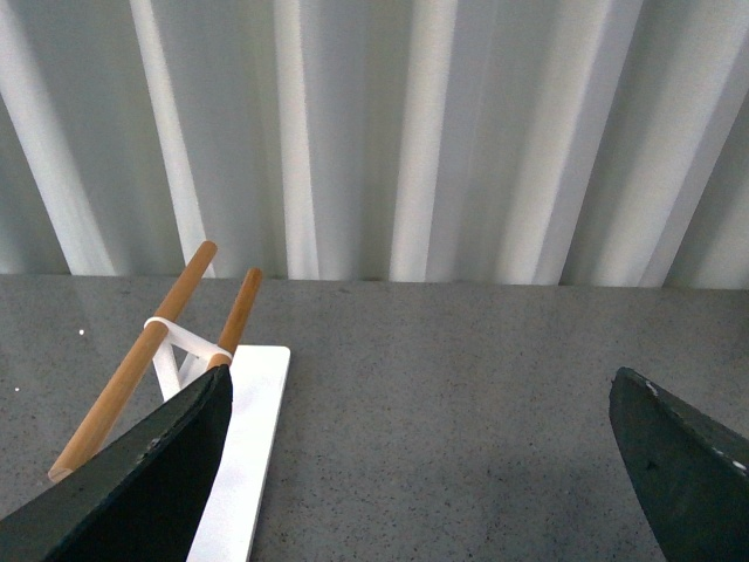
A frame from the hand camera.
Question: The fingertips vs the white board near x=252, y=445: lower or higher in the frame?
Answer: higher

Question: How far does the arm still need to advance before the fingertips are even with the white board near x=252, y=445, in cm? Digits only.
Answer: 20.5

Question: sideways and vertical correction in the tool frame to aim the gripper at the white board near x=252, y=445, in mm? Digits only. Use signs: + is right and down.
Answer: -114, 250

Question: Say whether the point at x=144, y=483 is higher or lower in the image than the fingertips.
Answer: lower

